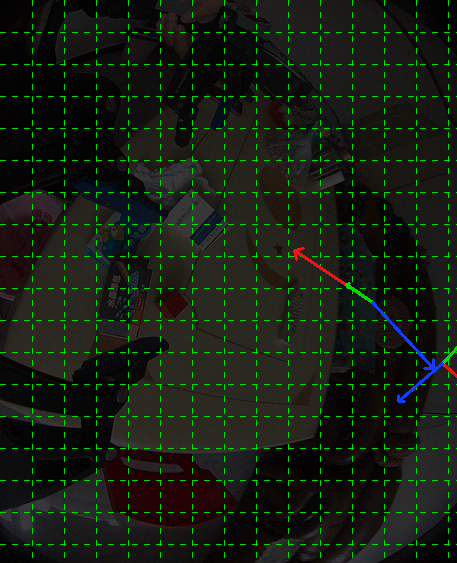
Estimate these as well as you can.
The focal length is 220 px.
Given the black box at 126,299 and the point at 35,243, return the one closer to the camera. the black box at 126,299
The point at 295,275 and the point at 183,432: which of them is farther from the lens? the point at 295,275
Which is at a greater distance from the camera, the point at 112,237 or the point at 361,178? the point at 361,178
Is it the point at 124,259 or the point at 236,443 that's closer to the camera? the point at 124,259
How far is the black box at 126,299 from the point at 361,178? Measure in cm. 292.8 cm
